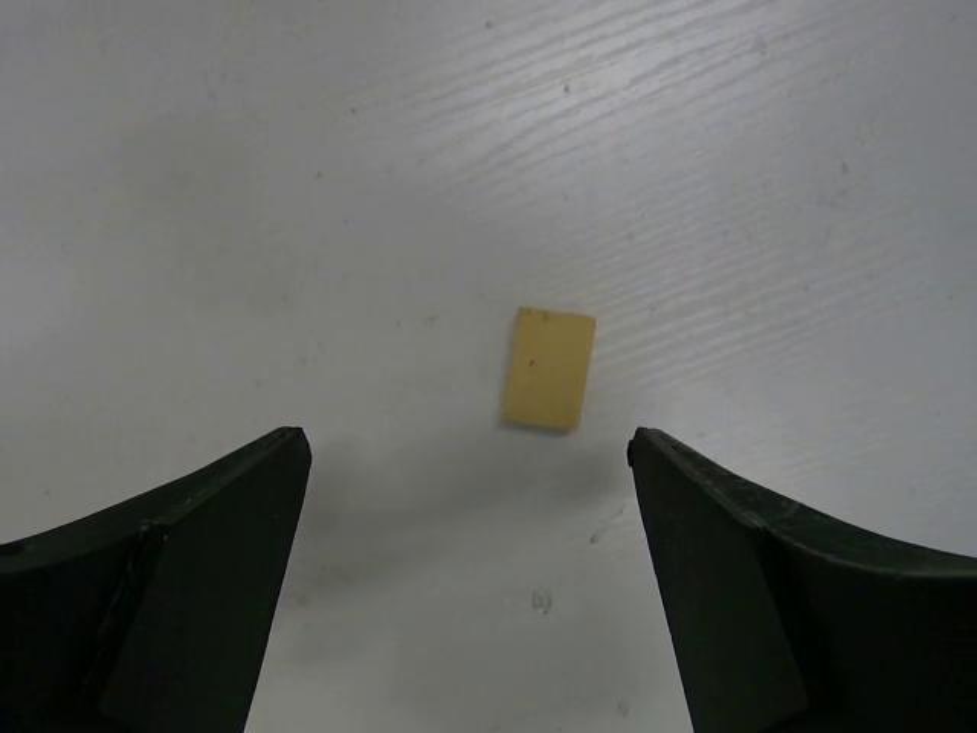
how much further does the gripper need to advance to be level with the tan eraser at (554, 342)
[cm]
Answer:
Estimated 3.1 centimeters.
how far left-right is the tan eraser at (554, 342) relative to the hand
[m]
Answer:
0.023 meters right, roughly.
